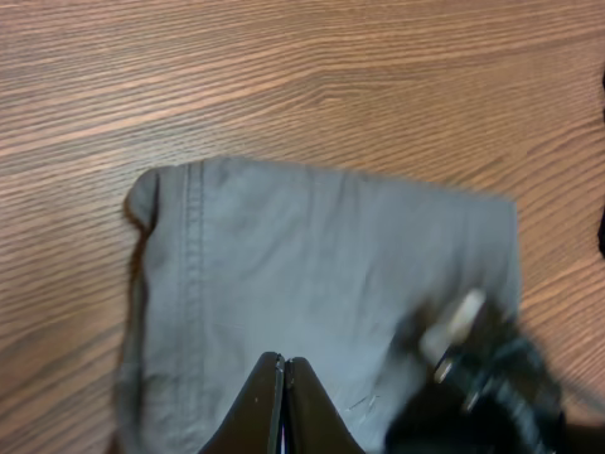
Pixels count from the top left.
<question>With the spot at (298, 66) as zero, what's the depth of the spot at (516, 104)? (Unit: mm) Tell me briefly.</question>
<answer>86 millimetres behind.</answer>
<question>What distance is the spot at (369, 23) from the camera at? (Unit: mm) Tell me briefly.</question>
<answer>Approximately 312 millimetres.</answer>
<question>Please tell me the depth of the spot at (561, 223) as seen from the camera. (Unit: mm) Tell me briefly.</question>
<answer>About 383 millimetres.</answer>
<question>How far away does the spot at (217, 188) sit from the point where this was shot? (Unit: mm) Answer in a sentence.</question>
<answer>It's roughly 238 millimetres from the lens.</answer>
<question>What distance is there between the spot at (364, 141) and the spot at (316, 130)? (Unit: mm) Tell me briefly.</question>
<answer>About 39 millimetres.</answer>
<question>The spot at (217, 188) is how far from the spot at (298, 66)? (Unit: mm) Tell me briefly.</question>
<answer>Close to 111 millimetres.</answer>
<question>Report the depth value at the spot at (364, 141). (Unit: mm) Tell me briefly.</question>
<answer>302 millimetres or so.</answer>
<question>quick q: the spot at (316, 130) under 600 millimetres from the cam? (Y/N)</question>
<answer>Y</answer>
